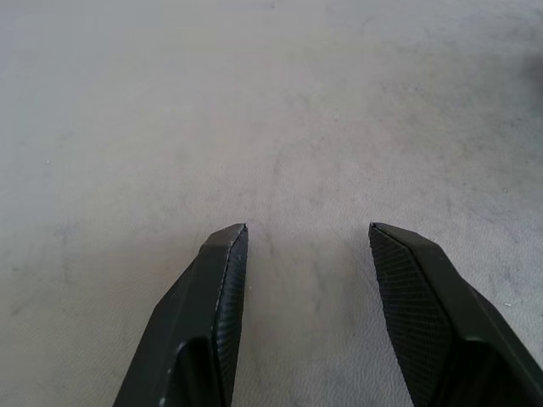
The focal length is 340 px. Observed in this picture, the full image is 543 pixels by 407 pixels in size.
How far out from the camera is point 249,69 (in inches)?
5.58

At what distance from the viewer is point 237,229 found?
0.308ft

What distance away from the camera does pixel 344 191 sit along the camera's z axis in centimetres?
10.5

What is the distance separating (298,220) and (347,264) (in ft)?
0.065

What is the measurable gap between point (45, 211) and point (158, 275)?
0.156ft

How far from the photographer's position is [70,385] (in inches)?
2.82

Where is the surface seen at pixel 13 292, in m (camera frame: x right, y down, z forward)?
(-0.067, 0.023, 0.085)

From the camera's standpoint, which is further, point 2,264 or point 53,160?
point 53,160

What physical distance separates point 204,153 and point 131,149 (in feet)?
0.083

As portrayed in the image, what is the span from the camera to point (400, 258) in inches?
3.28

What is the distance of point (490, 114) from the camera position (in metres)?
0.128

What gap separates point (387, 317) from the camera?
0.246 feet

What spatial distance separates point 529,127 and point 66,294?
0.163 m

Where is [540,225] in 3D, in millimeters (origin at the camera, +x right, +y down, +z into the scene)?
(81, 6, 99)

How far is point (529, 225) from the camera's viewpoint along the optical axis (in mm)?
99

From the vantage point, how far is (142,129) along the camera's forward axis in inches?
4.76

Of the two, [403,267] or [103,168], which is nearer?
[403,267]

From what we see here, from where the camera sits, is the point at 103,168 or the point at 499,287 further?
the point at 103,168

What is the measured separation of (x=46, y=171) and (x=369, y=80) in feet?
0.412

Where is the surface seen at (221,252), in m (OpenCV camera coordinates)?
(-0.013, 0.012, 0.088)

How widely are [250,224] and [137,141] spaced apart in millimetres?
54
